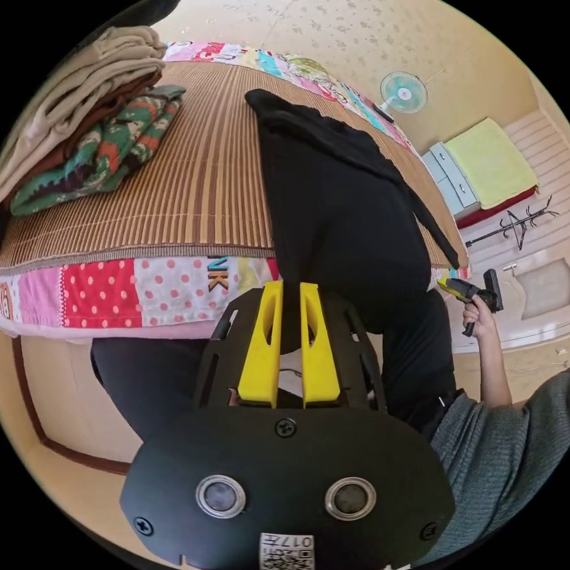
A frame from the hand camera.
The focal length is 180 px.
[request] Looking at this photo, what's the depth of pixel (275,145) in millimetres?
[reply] 273 mm
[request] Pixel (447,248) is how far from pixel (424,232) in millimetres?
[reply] 172 mm
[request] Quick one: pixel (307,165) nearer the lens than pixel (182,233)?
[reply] No
